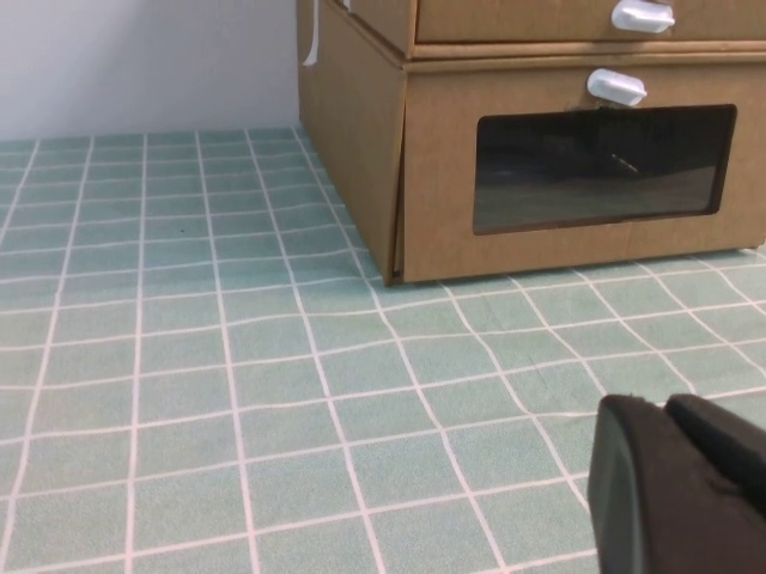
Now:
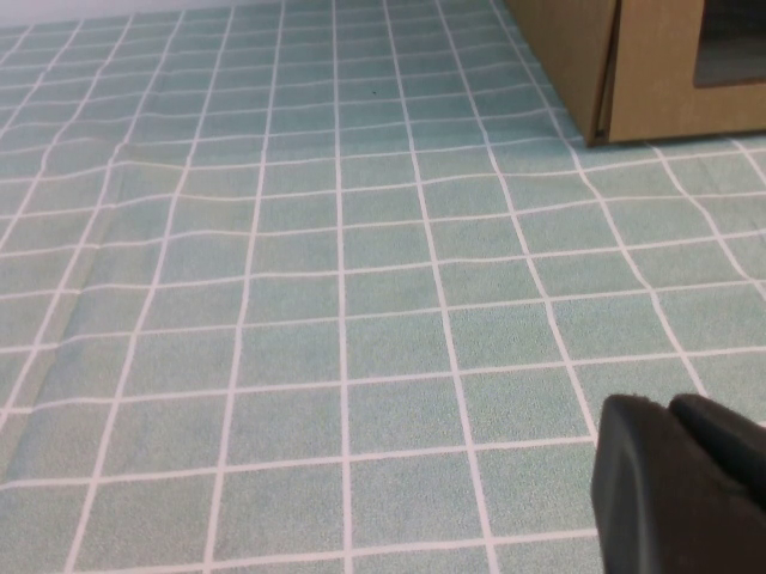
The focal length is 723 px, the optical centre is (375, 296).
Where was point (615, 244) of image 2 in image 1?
[410, 383]
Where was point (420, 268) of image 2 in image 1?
[220, 417]
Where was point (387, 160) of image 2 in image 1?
[191, 302]
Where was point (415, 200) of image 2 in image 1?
[219, 343]
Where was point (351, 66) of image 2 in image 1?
[160, 203]
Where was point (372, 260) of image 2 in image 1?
[170, 410]
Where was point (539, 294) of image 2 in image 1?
[338, 439]
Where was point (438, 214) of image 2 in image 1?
[242, 357]
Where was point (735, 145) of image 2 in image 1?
[514, 283]
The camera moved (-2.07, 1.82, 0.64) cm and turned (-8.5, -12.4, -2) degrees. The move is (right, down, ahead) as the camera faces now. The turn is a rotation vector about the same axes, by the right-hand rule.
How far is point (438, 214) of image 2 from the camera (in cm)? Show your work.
Same point in image 1: (242, 357)
Lens distortion: small
Corrected for the turn = (242, 357) rotated by (8.5, 12.4, 2) degrees = (400, 247)
Shift in x = 400 - 438 = -38 px
Pixels from centre = 400 - 375 = 25 px
Depth = (focal length × move right - pixels from centre × move ahead) / shift = (723 × (-2.07) - 25 × 0.64) / (-38) = (-1496.61 - 16) / (-38) = -1512.61 / (-38) = 39.8 cm
